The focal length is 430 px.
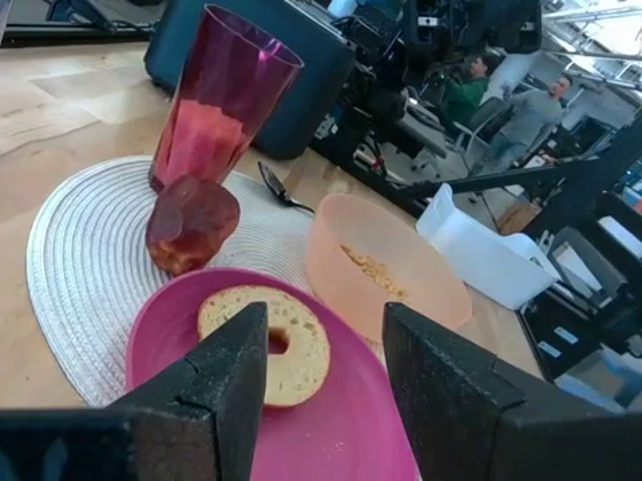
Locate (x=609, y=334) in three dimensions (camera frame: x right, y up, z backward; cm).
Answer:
(55.7, -18.4, -87.8)

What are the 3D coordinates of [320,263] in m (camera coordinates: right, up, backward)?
(-0.002, -0.021, -0.388)

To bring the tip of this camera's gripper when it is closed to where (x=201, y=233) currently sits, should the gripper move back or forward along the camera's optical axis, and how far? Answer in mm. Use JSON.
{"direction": "forward", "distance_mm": 188}

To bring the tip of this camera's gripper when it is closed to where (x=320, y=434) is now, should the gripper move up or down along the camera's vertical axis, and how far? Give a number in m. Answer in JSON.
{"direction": "down", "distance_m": 0.105}

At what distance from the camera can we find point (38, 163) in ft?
1.073

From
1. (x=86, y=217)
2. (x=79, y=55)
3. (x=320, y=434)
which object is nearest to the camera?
(x=320, y=434)

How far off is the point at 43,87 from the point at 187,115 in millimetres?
190

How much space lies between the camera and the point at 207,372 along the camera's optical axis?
0.067 m

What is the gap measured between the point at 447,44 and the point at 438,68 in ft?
0.137

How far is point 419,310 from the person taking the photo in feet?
1.546

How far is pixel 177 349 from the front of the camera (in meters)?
0.254

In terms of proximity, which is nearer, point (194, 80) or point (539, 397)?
point (539, 397)

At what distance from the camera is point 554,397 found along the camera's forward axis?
0.208 ft

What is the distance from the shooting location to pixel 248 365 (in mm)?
75

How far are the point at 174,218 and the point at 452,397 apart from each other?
0.259m

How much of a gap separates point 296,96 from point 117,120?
0.228 meters

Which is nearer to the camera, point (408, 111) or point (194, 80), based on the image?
point (194, 80)

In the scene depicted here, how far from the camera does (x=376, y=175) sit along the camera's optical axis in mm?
791

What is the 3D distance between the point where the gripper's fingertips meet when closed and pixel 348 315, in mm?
279

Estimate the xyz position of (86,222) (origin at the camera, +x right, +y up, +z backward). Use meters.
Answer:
(-0.174, 0.013, -0.307)

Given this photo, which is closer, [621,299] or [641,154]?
[641,154]

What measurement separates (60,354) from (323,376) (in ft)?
0.524

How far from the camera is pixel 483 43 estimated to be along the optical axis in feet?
1.840

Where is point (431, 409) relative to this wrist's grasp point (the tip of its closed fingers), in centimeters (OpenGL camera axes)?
(1.8, -1.1, 3.0)

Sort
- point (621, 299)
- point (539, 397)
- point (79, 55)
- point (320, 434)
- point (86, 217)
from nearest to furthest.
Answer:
point (539, 397)
point (320, 434)
point (86, 217)
point (79, 55)
point (621, 299)

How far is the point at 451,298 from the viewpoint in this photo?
455 mm

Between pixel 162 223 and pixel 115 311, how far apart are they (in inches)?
2.70
